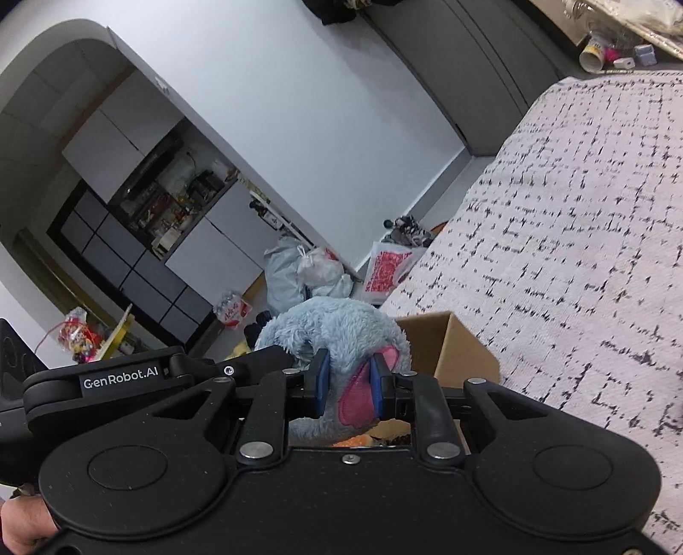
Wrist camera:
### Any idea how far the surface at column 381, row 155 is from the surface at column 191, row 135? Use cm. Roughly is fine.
Roughly 192 cm in a straight line.

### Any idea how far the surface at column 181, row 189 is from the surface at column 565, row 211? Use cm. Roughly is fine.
Roughly 278 cm in a straight line.

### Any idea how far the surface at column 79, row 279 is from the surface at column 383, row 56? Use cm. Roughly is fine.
Roughly 303 cm in a straight line.

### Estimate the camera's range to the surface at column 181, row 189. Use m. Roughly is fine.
The surface at column 181, row 189 sits about 2.38 m away.

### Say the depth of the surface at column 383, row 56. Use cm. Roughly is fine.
Somewhere near 122 cm.

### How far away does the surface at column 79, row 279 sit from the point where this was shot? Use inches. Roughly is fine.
I'd say 85 in.

